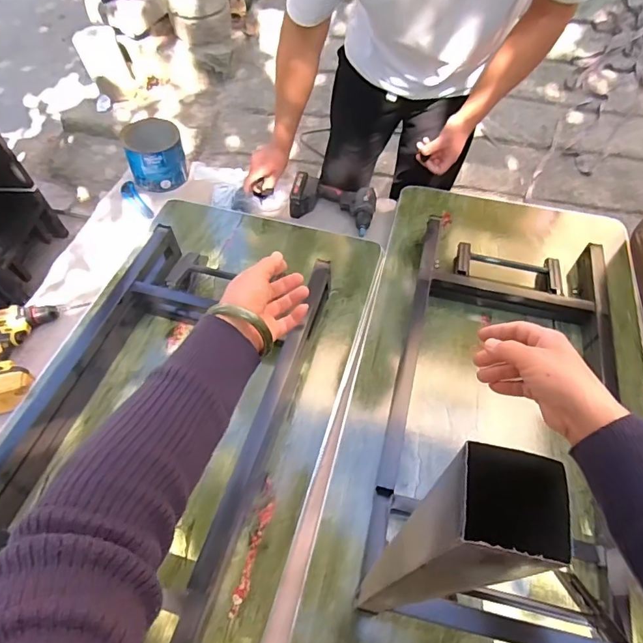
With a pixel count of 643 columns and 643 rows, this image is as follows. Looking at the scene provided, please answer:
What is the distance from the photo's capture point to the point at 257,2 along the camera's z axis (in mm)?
2347

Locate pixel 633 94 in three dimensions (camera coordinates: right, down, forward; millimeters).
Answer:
(1381, -1002, 1961)

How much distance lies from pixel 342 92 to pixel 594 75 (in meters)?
1.47

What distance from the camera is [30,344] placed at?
1.02m

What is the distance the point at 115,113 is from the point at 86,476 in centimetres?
240.5

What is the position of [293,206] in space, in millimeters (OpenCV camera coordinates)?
(-76, -314, 1232)

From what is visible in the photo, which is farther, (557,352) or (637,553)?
(557,352)

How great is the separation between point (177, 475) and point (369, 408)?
0.62 m

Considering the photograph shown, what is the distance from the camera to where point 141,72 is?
2.34 metres

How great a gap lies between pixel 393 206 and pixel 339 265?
29.1 cm

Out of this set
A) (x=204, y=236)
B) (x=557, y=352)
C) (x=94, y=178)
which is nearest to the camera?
(x=557, y=352)

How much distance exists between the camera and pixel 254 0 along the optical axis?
2343 mm

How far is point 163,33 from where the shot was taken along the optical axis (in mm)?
2261

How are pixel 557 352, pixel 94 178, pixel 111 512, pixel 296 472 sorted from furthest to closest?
pixel 94 178 > pixel 296 472 > pixel 557 352 > pixel 111 512

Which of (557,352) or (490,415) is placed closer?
(557,352)

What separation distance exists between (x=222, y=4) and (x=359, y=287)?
188.0 centimetres

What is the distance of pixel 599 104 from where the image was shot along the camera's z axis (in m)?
1.93

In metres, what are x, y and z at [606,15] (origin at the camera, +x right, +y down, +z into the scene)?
(1.291, -1.383, 2.010)

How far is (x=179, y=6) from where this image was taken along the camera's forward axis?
213.5 centimetres

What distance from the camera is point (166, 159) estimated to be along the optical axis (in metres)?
1.25

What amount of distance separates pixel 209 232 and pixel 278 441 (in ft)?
1.97

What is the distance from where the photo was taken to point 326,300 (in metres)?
1.02

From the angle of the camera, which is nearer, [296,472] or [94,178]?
[296,472]
